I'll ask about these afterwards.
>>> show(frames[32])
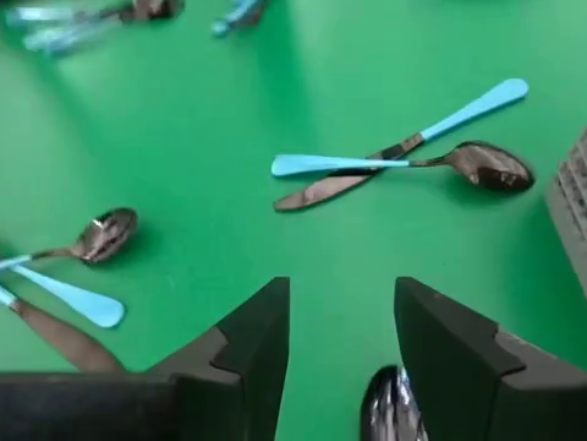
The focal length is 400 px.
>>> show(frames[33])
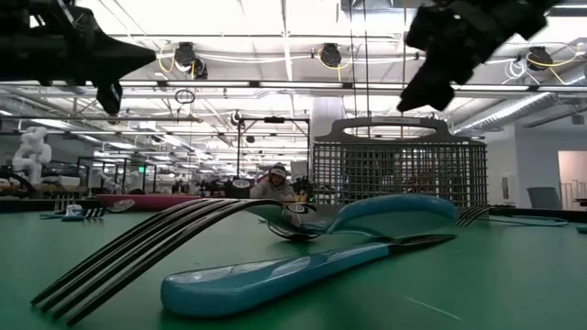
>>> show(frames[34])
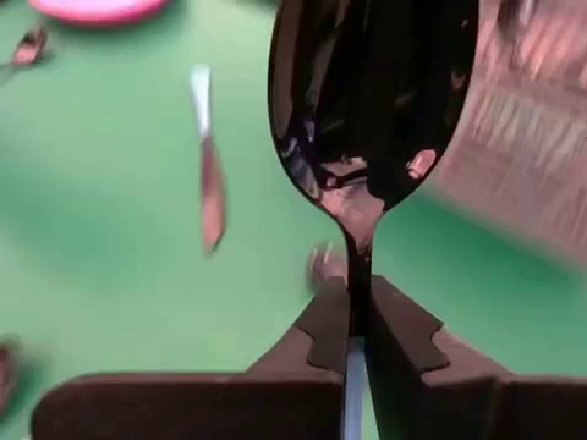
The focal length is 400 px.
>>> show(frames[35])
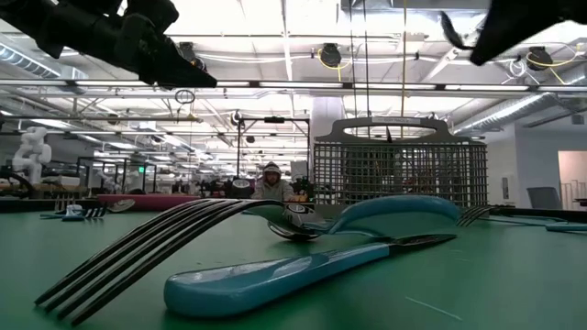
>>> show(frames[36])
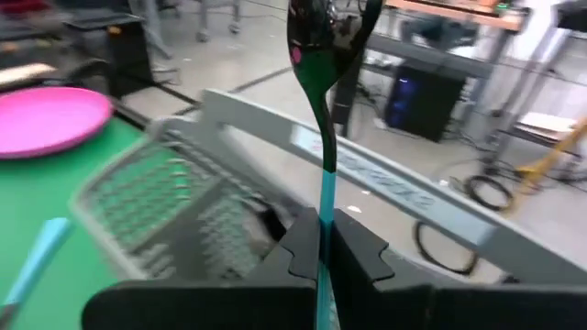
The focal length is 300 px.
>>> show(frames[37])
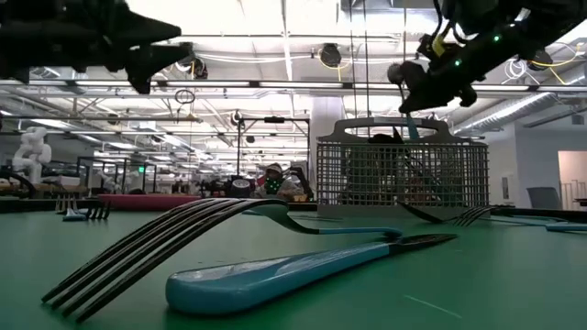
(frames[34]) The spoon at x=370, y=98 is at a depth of 9 cm.
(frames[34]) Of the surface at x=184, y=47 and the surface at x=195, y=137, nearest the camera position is the surface at x=195, y=137.
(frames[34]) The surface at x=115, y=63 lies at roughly 48 cm from the camera.
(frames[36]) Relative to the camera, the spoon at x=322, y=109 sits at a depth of 9 cm.
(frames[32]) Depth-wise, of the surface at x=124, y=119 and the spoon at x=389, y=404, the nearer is the spoon at x=389, y=404.
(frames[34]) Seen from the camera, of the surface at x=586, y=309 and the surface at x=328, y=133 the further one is the surface at x=586, y=309.
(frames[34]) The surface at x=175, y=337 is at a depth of 30 cm.
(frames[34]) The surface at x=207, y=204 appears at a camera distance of 36 cm.
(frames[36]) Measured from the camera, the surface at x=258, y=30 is 419 cm away.
